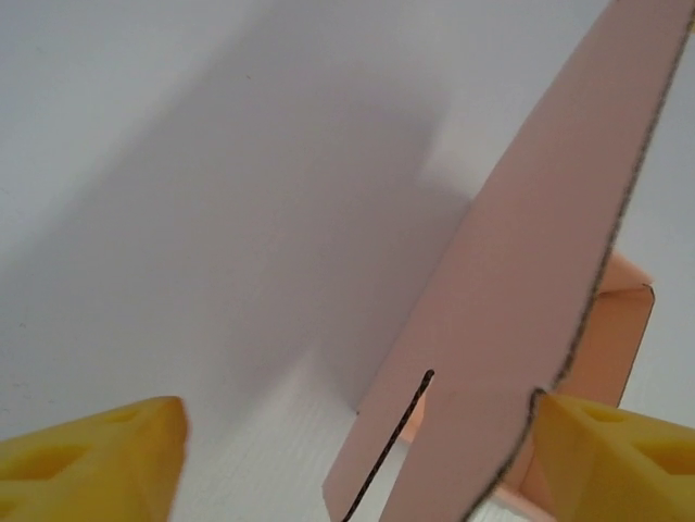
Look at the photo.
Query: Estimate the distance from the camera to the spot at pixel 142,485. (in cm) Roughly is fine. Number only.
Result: 8
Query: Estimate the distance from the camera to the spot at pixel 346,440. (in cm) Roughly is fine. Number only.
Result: 21
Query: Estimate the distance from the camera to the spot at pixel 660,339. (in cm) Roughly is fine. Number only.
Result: 28
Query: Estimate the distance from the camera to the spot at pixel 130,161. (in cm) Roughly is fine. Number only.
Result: 23
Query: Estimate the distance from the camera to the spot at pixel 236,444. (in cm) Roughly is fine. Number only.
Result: 20
